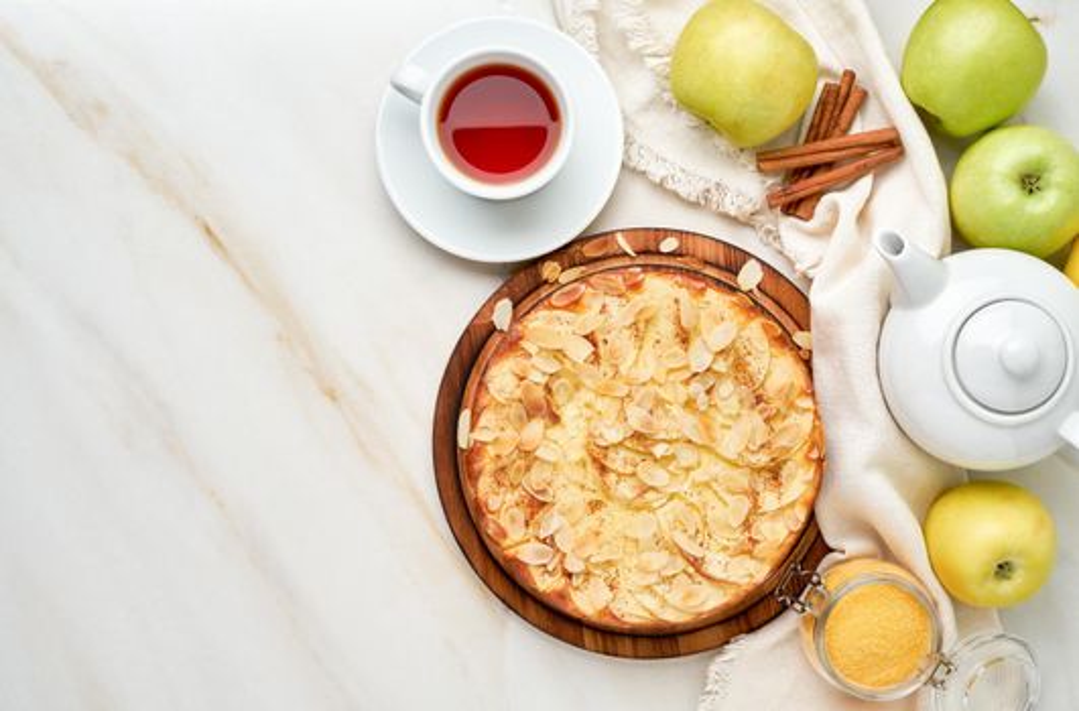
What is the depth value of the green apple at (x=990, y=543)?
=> about 1016 millimeters
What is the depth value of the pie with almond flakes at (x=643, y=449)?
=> about 1044 millimeters
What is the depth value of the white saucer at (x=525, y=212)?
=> about 1064 millimeters
